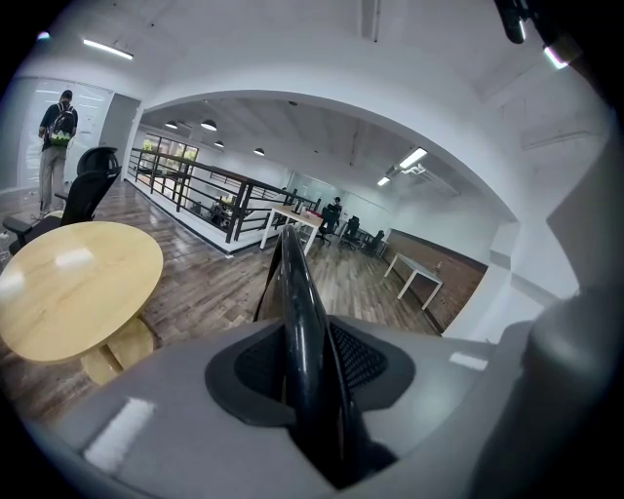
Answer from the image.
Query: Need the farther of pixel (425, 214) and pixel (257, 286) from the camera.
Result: Pixel (425, 214).
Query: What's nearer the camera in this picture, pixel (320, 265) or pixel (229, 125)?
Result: Pixel (320, 265).
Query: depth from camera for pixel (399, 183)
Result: 4.86 m.
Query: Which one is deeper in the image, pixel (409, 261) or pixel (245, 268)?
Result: Pixel (409, 261).
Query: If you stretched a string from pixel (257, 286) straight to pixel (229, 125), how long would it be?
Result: 7.13 m.
